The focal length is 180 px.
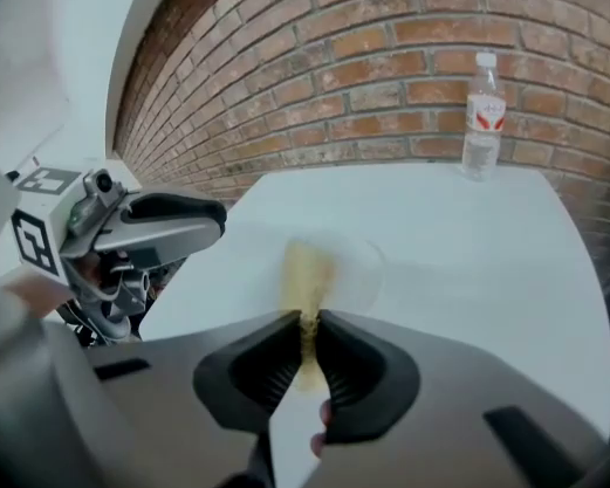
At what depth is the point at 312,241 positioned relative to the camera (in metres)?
0.318

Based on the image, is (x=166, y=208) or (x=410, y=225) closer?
(x=166, y=208)

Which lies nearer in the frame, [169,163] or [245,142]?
[245,142]

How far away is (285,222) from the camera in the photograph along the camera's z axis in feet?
1.251

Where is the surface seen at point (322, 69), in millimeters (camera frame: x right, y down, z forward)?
(36, -376, 277)

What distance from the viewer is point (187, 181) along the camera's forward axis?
95.1 centimetres

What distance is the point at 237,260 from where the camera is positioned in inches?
13.96

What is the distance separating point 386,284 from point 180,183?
1.313 metres

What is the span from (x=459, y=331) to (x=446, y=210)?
200 mm

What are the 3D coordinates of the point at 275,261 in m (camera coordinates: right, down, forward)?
(-0.053, 0.032, 0.317)

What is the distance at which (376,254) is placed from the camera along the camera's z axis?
0.836 feet

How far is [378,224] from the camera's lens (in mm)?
288

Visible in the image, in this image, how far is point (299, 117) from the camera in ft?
1.294

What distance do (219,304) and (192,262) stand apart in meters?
0.182

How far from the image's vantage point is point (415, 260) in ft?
0.736

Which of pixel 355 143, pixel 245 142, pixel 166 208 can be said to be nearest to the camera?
pixel 166 208

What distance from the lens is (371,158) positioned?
0.404m

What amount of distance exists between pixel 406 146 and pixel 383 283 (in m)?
0.329

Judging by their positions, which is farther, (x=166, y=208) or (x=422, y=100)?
(x=422, y=100)

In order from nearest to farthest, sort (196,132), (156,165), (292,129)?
(292,129)
(196,132)
(156,165)

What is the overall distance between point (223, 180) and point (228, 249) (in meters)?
0.542

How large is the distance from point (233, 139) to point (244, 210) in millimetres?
292

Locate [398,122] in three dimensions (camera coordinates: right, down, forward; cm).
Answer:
(20.6, -26.3, 30.4)
